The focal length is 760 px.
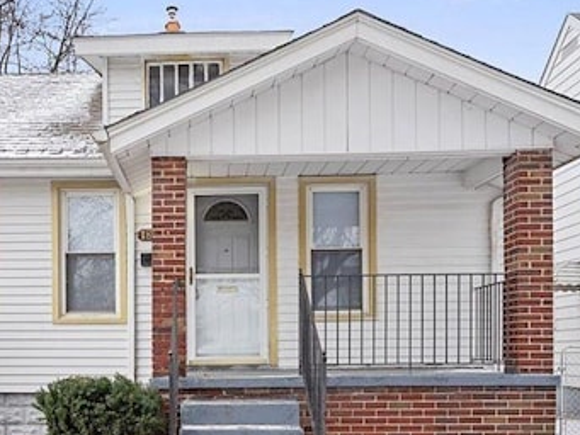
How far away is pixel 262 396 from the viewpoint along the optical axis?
7.00m

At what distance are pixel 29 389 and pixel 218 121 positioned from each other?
4.22 meters

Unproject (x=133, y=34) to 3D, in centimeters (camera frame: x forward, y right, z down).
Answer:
(966, -199, -232)

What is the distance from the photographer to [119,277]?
9.10 meters

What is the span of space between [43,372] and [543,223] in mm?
5782

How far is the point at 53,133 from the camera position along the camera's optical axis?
9.58 m

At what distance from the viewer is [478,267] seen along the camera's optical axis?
9.12 m

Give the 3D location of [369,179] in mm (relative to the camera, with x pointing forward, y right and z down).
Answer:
(9070, 904, -434)

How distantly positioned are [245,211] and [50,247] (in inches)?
95.1

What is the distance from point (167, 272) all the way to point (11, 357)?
10.1 feet

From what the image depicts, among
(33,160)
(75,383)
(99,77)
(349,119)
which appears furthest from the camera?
(99,77)

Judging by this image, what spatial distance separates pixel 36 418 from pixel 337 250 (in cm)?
418

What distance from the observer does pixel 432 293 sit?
895 centimetres

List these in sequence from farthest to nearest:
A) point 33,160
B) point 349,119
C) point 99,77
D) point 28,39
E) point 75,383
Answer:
point 28,39 > point 99,77 > point 33,160 > point 349,119 > point 75,383

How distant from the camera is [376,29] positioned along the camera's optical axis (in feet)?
23.6

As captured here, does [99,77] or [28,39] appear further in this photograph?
[28,39]

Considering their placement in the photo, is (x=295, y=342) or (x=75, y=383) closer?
(x=75, y=383)

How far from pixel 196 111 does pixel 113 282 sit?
307cm

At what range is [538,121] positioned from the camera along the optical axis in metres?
7.44

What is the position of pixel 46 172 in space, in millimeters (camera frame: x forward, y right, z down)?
(8831, -2884, -545)

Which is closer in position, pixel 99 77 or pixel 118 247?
pixel 118 247

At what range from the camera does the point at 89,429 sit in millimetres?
5883

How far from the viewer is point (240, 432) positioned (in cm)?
648
